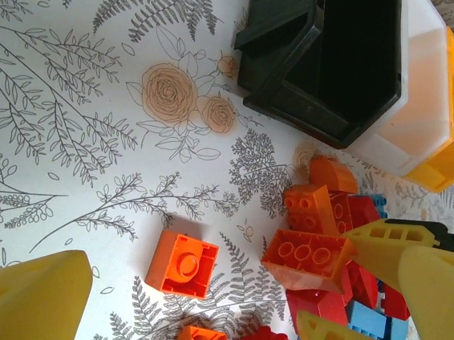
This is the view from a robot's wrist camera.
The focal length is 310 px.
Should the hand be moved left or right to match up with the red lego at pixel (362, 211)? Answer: It's right for the red lego at pixel (362, 211).
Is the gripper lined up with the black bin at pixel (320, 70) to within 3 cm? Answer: Nope.
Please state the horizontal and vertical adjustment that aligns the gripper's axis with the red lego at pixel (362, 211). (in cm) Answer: Shift 11.5 cm right and 11.0 cm down.
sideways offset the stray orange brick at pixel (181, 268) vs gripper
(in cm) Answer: It's 3.5 cm left.
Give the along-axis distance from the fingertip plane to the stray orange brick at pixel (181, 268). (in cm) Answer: It's 6.1 cm.
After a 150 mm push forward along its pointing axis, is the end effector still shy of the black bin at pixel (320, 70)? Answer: Yep.
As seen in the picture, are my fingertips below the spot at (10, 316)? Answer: Nope.
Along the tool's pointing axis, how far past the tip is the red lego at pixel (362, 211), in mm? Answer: Around 170 mm forward.
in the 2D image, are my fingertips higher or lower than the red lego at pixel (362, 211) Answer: In the 2D image, the fingertips appear lower than the red lego at pixel (362, 211).
